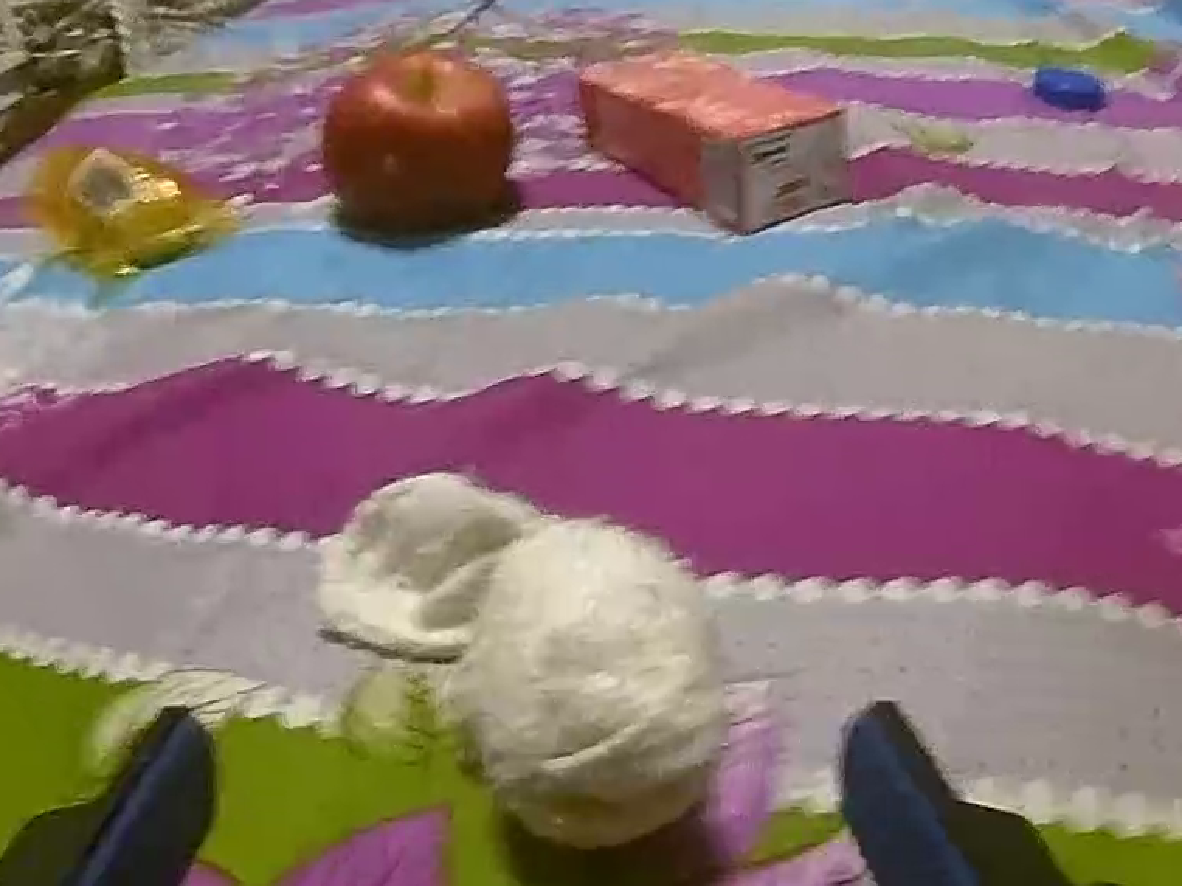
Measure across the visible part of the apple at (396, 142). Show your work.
Physical size ≈ 8.0 cm
Edge pixels: (320, 145), (517, 138)
Size in the image = √((517 − 320)² + (145 − 138)²) = 197 px
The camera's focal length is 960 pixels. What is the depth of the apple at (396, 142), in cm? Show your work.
Depth = focal length × physical size ÷ size in the image = 960 × 8.0 ÷ 197 = 39.0 cm
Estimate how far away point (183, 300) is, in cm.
35.6
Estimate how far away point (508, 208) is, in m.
0.38
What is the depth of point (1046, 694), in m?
0.15
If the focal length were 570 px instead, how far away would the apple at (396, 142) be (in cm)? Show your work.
Depth = focal length × physical size ÷ size in the image = 570 × 8.0 ÷ 197 = 23.1 cm
